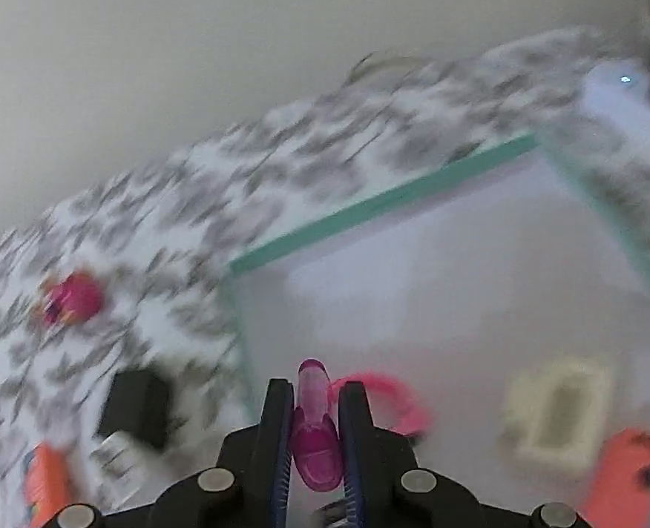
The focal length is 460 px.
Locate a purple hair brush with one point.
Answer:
(317,451)

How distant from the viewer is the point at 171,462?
0.258 metres

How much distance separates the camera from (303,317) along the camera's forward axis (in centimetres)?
29.2

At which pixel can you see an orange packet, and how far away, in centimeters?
(621, 497), 15.0 centimeters

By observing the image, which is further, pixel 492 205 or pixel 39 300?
pixel 39 300

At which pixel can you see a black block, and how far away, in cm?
(136, 407), 25.7 cm

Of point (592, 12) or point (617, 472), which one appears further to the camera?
point (592, 12)

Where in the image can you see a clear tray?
[377, 196]

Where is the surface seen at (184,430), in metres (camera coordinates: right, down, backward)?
(-0.090, 0.107, -0.270)

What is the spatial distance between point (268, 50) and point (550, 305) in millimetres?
375

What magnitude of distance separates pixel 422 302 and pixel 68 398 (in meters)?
0.284

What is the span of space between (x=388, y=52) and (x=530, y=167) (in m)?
0.235

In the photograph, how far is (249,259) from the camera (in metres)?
0.305

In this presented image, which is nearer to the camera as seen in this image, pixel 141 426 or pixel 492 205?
pixel 141 426

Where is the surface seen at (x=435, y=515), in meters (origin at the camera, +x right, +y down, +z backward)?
(0.019, 0.042, -0.067)

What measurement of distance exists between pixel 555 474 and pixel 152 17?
0.510 m

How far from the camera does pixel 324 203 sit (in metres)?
0.352

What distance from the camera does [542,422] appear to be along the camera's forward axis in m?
0.182

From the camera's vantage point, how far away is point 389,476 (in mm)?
81

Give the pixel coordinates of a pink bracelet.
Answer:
(395, 396)

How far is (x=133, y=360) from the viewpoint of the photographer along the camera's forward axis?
0.320 meters

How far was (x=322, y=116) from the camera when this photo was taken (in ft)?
1.400
